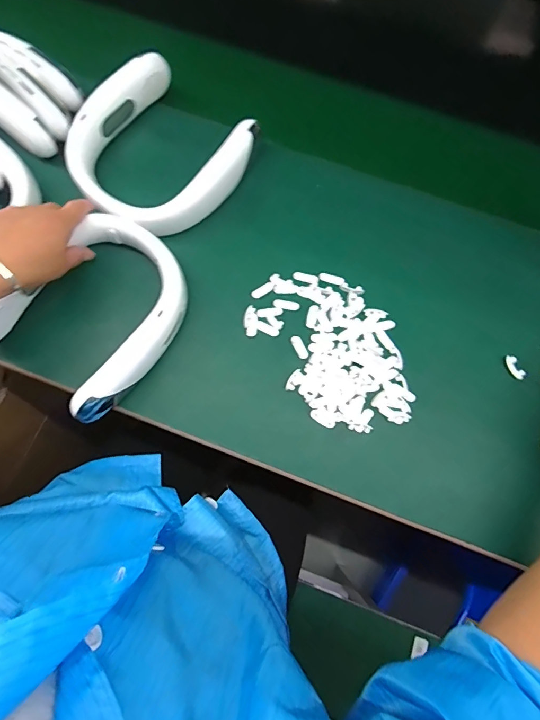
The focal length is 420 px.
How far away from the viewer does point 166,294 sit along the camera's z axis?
1.463 ft

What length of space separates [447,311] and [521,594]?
0.30 meters

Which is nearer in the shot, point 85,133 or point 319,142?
point 85,133

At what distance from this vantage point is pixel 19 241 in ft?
1.31

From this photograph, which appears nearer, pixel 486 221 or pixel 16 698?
pixel 16 698

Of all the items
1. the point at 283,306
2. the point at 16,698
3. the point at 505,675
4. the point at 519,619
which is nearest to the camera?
the point at 16,698

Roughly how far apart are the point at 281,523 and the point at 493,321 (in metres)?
0.42

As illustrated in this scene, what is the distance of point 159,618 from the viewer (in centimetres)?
27.5

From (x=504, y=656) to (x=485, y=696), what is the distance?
0.154ft

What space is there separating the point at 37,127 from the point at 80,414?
1.159 feet

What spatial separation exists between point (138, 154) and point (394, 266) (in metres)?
0.39

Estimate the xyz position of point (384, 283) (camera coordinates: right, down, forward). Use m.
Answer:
(0.139, -0.092, 0.508)

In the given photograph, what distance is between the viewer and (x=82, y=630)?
0.20 m

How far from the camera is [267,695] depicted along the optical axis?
0.23 m

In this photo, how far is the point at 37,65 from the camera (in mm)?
503

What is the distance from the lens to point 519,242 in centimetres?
52.0

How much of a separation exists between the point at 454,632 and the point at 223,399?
1.022ft

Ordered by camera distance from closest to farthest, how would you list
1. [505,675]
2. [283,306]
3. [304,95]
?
[505,675]
[283,306]
[304,95]

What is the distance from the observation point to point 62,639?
19.0cm

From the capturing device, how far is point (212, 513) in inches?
20.03

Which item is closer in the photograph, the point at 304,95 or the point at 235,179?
the point at 235,179

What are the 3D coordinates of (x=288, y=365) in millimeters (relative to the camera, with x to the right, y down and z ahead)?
(21, 6, 471)

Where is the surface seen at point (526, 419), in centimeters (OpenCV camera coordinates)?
(28.8, 6.7, 46.9)
